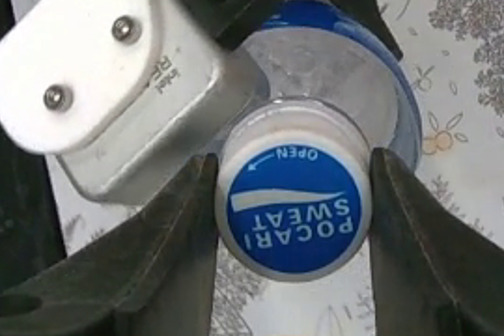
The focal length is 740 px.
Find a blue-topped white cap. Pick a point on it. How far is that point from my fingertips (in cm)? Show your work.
Where the fingertips would meet: at (296, 168), depth ≈ 14.9 cm
Blue-topped white cap: at (292, 191), depth ≈ 13.1 cm
Ahead = object depth − fingertip depth = 13.1 − 14.9 = -1.8 cm
Right of the fingertips ≈ -0.1 cm
Down from the fingertips ≈ 0.2 cm
Total distance = √(ahead² + right² + down²) = √((-1.8)² + (-0.1)² + 0.2²) = 1.8 cm
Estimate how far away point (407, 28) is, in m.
0.395
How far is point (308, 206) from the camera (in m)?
0.131
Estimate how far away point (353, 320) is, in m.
0.366
